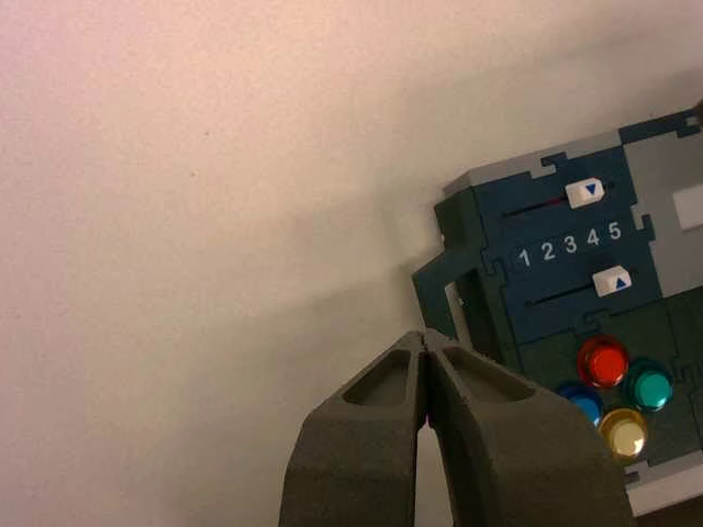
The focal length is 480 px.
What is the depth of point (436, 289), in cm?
28.3
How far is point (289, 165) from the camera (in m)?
0.36
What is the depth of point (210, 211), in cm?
35.4
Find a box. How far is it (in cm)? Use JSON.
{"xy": [575, 247], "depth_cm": 29.1}
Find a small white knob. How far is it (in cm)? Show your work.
Location: (586, 192)
Edge pixels: (567, 198), (604, 187)
Apparent size = sqrt((604 - 567)^2 + (198 - 187)^2) = 39 px
Real size: about 2.1 cm
Depth = focal length * real size / apparent size = 480 * 2.1 / 39 = 25.8 cm
